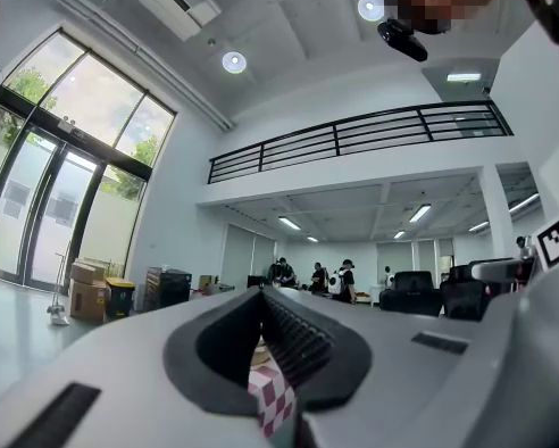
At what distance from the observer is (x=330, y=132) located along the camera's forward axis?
9.041ft

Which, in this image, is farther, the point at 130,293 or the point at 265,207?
the point at 265,207

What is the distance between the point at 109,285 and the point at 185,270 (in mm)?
1752

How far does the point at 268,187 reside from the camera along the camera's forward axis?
2.934 meters

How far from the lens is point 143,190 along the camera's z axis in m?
2.791

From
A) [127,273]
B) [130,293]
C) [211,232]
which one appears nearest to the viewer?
[130,293]

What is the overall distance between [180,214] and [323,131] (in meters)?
3.399

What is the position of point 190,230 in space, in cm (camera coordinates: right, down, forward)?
(-201.3, 17.7, 358.5)

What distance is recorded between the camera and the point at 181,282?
243.0cm

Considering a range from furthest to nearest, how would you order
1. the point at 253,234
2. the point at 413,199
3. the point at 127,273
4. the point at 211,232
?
the point at 253,234 → the point at 211,232 → the point at 413,199 → the point at 127,273

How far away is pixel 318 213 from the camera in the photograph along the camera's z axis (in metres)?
4.455

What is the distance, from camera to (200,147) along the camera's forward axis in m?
3.780

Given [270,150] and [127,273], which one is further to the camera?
[270,150]

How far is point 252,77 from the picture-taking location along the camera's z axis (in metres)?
3.569

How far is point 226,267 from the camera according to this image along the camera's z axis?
4.694 m

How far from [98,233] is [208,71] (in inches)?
182.67

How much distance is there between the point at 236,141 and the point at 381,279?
23.448ft

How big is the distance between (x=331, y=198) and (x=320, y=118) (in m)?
1.656

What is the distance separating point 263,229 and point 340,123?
4.528m

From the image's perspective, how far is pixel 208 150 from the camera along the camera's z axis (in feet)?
13.150

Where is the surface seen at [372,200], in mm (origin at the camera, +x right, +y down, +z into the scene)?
(2022, -468, 3544)

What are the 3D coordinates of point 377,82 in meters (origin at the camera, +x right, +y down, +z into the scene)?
(2.077, -2.733, 2.566)

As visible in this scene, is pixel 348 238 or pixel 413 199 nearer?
pixel 413 199
